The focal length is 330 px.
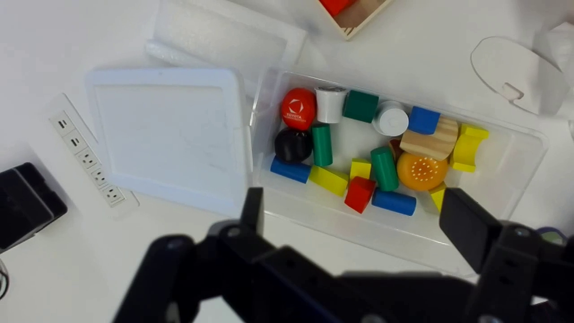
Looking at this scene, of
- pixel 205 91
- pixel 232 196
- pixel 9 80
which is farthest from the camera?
pixel 9 80

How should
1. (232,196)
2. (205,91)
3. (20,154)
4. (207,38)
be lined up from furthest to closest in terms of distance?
(20,154)
(207,38)
(232,196)
(205,91)

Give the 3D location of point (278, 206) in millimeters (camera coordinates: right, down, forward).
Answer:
(-17, 73, 545)

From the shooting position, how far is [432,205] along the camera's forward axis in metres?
0.513

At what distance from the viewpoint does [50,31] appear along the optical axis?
21.74 inches

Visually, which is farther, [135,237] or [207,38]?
[135,237]

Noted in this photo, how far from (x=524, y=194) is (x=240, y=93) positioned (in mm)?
436

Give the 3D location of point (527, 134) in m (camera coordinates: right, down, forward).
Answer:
(0.332, -0.039, 0.459)

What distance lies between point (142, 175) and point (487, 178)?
21.35 inches

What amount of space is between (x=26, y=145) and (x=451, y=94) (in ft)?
2.502

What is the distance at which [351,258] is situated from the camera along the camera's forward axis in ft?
1.885

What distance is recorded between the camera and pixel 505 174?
481mm

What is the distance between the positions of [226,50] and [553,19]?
0.432m

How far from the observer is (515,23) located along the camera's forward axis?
41.9 cm

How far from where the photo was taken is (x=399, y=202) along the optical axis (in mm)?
490

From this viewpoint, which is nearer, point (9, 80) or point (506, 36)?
point (506, 36)

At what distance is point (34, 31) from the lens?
55.8cm

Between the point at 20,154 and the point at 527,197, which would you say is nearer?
the point at 527,197

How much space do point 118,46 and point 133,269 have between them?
1.450 ft

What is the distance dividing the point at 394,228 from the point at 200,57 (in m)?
0.408

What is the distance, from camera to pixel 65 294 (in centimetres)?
75.2

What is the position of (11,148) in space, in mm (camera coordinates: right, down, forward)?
(-546, -27, 649)

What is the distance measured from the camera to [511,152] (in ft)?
1.544
